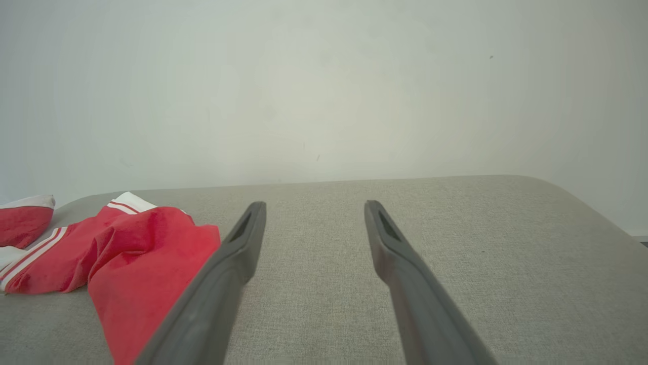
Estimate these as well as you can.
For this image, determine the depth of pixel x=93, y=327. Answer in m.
Around 0.234 m.
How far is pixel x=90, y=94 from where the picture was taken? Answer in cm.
The camera is 60.7 cm from pixel x=90, y=94.
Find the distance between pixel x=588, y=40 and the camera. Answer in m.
Roughly 0.445 m.
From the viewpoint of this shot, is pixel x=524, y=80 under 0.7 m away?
Yep
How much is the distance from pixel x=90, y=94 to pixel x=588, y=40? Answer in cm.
~112.4 cm
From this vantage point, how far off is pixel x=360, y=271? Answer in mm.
It's about 266 mm away.
